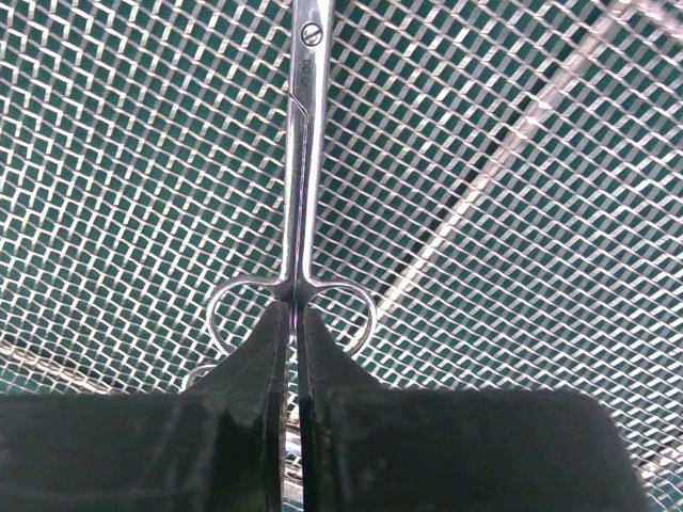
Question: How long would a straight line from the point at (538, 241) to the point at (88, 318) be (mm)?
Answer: Around 164 mm

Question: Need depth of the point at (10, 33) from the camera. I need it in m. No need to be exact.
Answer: Around 0.12 m

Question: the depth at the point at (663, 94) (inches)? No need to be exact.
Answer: Around 6 in

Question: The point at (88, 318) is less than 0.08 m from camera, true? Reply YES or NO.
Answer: NO

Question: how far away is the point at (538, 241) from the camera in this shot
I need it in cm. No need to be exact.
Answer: Around 16 cm

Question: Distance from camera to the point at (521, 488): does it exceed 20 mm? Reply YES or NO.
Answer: YES

